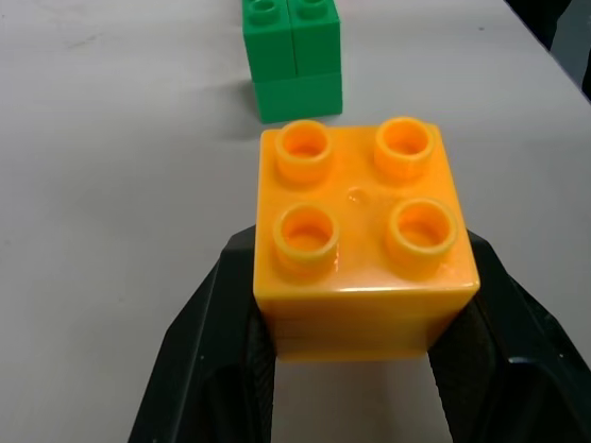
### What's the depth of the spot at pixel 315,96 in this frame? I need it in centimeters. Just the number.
14.9

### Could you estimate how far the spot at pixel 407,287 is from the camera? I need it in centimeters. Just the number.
6.3

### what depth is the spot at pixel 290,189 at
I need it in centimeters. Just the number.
7.3

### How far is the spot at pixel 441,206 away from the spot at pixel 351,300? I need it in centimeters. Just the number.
2.0

